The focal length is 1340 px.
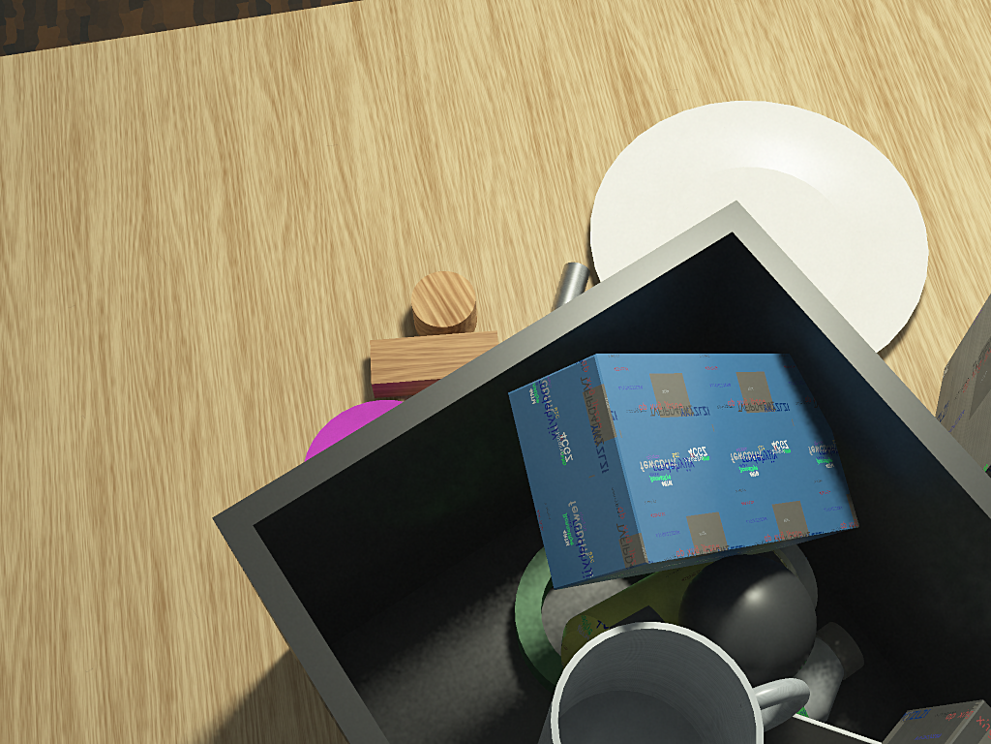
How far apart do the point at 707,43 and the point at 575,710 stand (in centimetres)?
55.0

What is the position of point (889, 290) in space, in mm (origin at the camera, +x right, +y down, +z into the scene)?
(261, -54, 885)

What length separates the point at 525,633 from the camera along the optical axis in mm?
772

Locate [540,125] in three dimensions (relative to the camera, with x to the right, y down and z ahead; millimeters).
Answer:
(33, -178, 967)

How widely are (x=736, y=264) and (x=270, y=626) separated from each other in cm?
35.3

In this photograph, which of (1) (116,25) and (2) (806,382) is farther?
(1) (116,25)

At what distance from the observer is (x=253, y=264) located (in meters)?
0.919

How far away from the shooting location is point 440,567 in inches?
31.64

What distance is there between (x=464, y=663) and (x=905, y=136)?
1.609 ft

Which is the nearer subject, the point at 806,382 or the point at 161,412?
the point at 806,382

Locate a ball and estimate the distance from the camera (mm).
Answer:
(752, 615), 625 mm

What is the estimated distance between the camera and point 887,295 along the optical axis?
0.883 metres

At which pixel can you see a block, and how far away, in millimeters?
(422, 359), 860 millimeters

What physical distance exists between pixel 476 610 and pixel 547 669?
0.209ft

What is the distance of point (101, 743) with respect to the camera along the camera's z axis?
2.543 ft

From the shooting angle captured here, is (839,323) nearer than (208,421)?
Yes

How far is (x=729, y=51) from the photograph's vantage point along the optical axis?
0.994 metres

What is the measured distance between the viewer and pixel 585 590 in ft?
2.649

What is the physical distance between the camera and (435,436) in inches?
25.37
